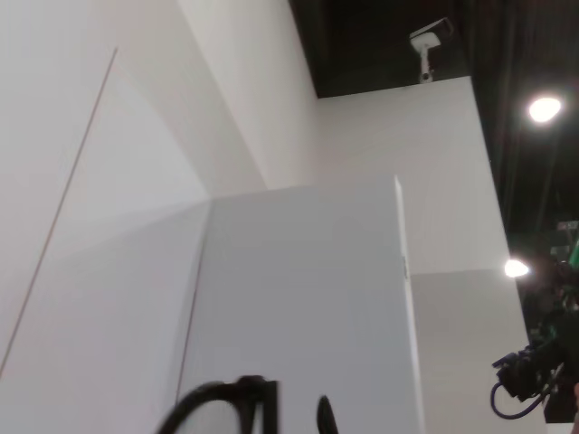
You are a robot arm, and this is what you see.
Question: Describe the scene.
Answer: The camera looks upward at tall, plain white and light grey panels under a dark ceiling. Bright round lights shine on the right, near a dark, cluttered area with a looping cable. Blurry black shapes stick up at the bottom edge.

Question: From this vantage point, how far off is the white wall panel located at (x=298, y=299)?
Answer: 3 ft

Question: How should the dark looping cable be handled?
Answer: Gently, without pulling or snagging it.

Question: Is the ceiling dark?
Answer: Yes, the ceiling is dark.

